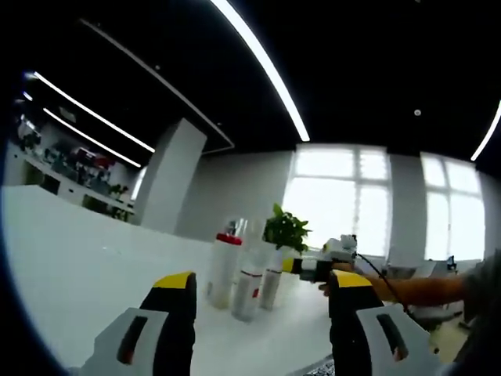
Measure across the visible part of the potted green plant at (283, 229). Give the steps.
Actual span: about 26.5 cm
Endpoints: (266, 220), (303, 241)
Span in the image = sqrt((303 - 266)^2 + (241 - 220)^2) = 43 px
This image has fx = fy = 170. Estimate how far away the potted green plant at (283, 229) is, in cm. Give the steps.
Depth = focal length * actual span / span in the image = 170 * 26.5 / 43 = 104.8 cm
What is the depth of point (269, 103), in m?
2.321
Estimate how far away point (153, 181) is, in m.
2.292
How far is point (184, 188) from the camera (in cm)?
281.7
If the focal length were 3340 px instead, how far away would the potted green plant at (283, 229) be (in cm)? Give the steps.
Depth = focal length * actual span / span in the image = 3340 * 26.5 / 43 = 2058.4 cm
